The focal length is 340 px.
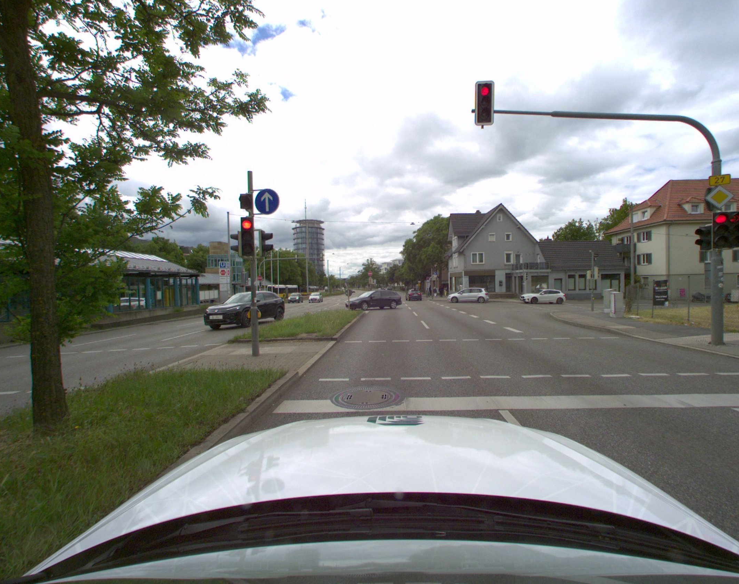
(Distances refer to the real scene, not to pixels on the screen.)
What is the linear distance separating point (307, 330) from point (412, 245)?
51.0 metres

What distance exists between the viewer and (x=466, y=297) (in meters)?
34.1

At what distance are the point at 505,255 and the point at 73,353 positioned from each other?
4206 centimetres

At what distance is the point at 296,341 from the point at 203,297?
25.3 meters

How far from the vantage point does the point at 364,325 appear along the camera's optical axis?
13931 mm

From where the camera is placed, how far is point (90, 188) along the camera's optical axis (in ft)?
11.3

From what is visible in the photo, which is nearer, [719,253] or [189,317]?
[189,317]

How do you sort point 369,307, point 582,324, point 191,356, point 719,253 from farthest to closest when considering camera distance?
point 719,253, point 369,307, point 582,324, point 191,356

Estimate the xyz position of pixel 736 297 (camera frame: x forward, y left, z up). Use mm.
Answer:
(9396, -11027, -180)

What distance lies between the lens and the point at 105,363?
8421mm

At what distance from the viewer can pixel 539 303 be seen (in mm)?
32638

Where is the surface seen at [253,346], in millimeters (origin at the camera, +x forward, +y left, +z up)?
(9544, 3156, -1479)

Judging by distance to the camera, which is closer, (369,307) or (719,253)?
(369,307)

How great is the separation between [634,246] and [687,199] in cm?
941

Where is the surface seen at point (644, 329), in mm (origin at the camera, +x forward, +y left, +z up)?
(10246, -8840, -1205)

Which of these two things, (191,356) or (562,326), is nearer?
(191,356)

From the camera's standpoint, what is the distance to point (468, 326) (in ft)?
42.8

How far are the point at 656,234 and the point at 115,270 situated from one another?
171 feet

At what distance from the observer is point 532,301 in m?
32.5

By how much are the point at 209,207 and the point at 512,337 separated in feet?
29.9

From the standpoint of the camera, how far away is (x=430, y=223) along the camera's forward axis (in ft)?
202

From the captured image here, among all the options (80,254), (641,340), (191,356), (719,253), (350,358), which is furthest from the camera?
(719,253)

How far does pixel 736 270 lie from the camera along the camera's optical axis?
3674 centimetres
